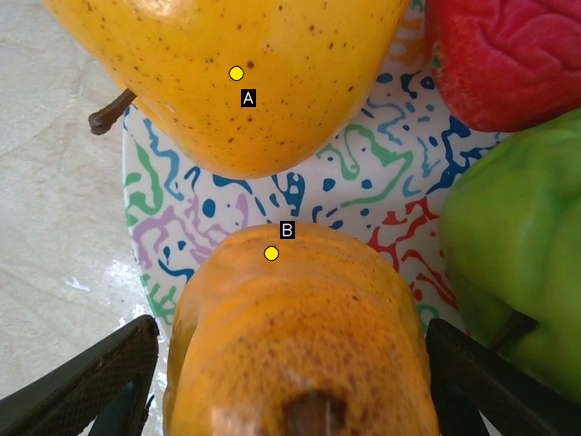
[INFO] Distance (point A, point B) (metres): 0.039
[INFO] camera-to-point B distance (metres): 0.080
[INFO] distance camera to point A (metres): 0.056
